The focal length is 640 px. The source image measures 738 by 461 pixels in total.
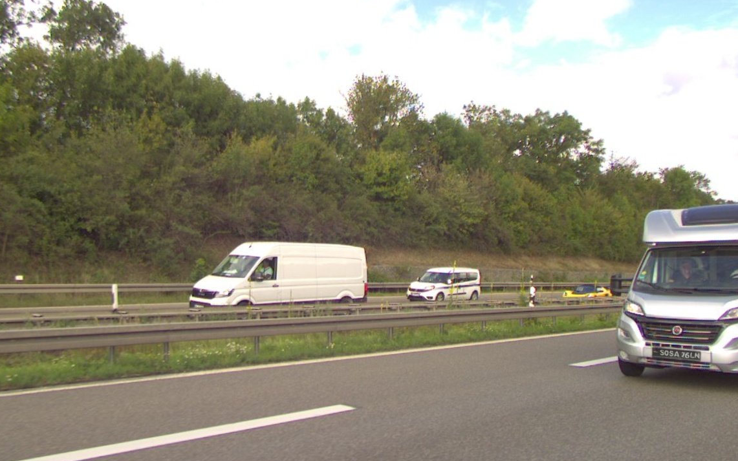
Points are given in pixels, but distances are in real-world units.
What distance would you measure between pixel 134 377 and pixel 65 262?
1911 centimetres

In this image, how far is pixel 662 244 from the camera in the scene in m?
11.5

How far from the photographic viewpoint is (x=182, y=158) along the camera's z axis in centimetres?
3199

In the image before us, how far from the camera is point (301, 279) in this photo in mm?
20733

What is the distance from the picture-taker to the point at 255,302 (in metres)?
17.5

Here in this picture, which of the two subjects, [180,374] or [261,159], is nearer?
[180,374]

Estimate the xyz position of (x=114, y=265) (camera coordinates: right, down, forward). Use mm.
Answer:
(-11205, 1453, 26969)

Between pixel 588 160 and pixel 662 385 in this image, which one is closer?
pixel 662 385

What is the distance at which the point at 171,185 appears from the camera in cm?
3192

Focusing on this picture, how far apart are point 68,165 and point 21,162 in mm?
2138

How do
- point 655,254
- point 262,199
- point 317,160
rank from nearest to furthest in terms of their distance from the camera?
point 655,254
point 262,199
point 317,160

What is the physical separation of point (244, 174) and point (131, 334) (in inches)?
1010

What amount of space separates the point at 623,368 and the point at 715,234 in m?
2.43

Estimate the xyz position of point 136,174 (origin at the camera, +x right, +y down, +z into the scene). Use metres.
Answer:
(-11.12, -2.64, 29.76)

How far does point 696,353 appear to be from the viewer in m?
9.69

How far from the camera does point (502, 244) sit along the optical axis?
2273 inches

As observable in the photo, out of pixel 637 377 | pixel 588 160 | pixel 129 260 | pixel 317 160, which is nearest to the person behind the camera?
pixel 637 377

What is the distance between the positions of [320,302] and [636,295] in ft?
31.6

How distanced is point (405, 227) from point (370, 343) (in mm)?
32871

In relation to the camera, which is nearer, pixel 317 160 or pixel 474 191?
pixel 317 160

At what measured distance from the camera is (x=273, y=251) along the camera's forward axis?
2000 centimetres

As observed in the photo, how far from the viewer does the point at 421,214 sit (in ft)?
161

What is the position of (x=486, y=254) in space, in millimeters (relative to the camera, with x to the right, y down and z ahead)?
(9162, 1918, 53373)
